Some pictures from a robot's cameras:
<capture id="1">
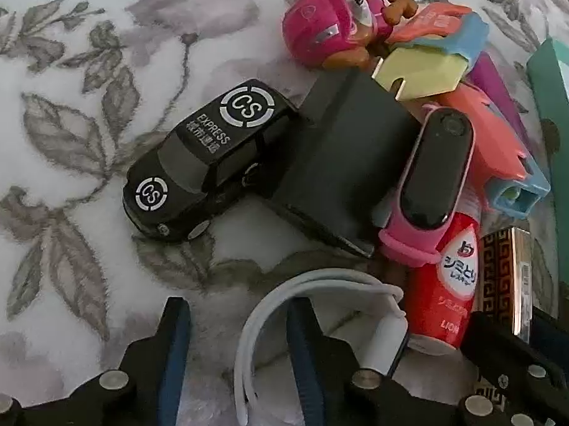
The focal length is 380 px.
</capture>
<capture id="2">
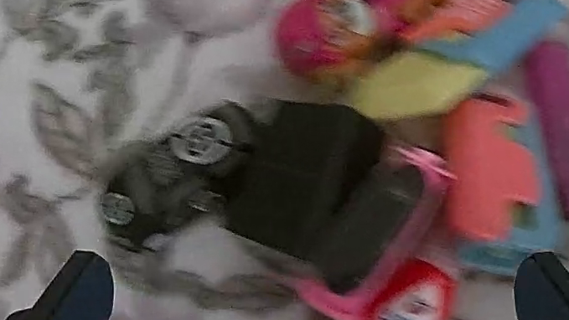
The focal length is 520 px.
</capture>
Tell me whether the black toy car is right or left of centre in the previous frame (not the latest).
Left.
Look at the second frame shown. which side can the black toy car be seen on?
Left.
